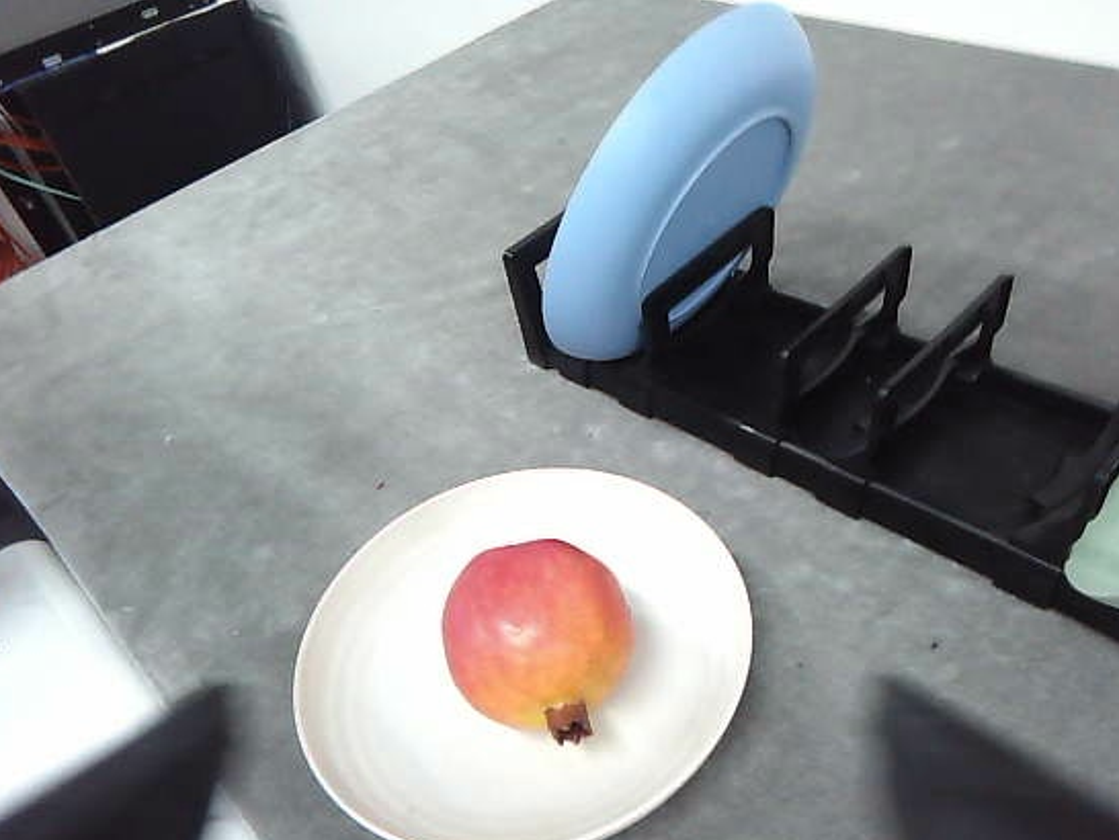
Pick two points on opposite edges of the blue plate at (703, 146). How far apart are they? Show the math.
Actual size: about 18.1 cm
Edge pixels: (544, 317), (806, 40)
Apparent size = sqrt((806 - 544)^2 + (317 - 40)^2) = 381 px
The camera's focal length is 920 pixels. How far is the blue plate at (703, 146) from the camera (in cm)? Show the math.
Distance = focal length * actual size / apparent size = 920 * 18.1 / 381 = 43.7 cm
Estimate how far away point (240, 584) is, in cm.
49.1
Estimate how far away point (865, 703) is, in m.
0.381
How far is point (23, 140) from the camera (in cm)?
157.8
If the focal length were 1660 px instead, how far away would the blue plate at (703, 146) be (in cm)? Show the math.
Distance = focal length * actual size / apparent size = 1660 * 18.1 / 381 = 78.9 cm
